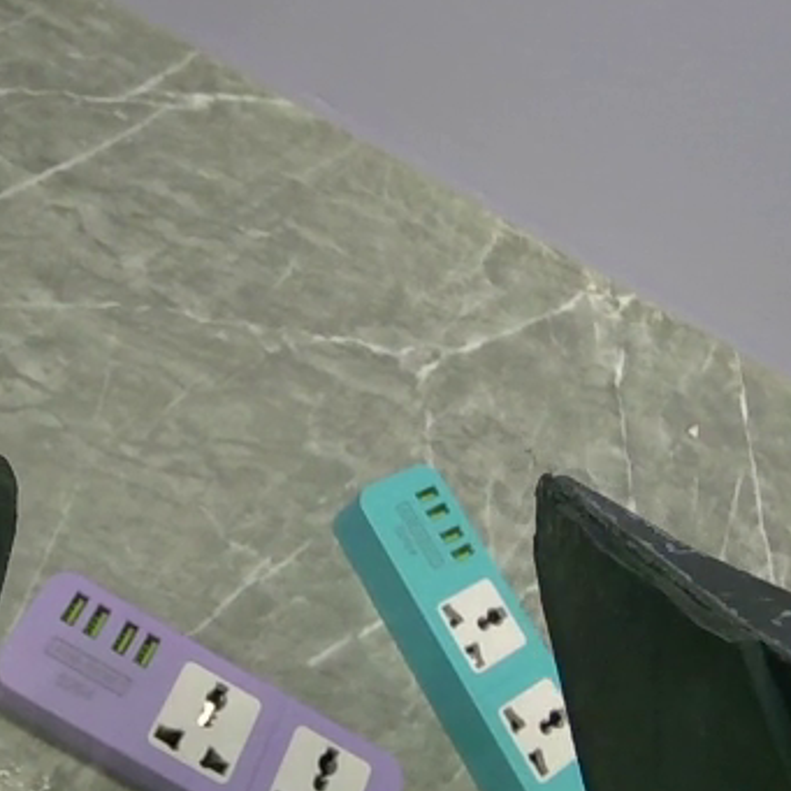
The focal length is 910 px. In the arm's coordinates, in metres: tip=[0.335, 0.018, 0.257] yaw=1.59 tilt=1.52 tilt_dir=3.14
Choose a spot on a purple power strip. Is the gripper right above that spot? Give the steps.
Purple power strip: pixel (96, 676)
Where the gripper would land: (38, 789)
Gap right in the image ≈ 0.010 m
Gap up in the image ≈ 0.034 m
Image right, in the arm's axes = (cos(yaw), sin(yaw)) = (cos(1.59), sin(1.59)) = (-0.019, 1.000)
Image up, in the arm's axes = (-sin(yaw), cos(yaw)) = (-1.000, -0.019)
Move = gap right × image right + gap up × image up = 0.010 × (-0.019, 1.000) + 0.034 × (-1.000, -0.019) = (-0.034, 0.009) m
Target = tip + move = (0.335, 0.018) + (-0.034, 0.009) = (0.301, 0.027) m
Length of the move = √((-0.034)² + 0.009²) = 0.035 m
Lined up (within 0.02 m)? 0.035 ≥ 0.02, so no
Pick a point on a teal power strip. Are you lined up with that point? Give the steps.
Teal power strip: pixel (467, 641)
Where the gripper would land: (38, 789)
Gap right in the image ≈ 0.165 m
Gap up in the image ≈ 0.070 m
Image right, in the arm's axes = (cos(yaw), sin(yaw)) = (cos(1.59), sin(1.59)) = (-0.019, 1.000)
Image up, in the arm's axes = (-sin(yaw), cos(yaw)) = (-1.000, -0.019)
Move = gap right × image right + gap up × image up = 0.165 × (-0.019, 1.000) + 0.070 × (-1.000, -0.019) = (-0.073, 0.164) m
Target = tip + move = (0.335, 0.018) + (-0.073, 0.164) = (0.262, 0.182) m
Length of the move = √((-0.073)² + 0.164²) = 0.180 m
Lined up (within 0.02 m)? 0.180 ≥ 0.02, so no
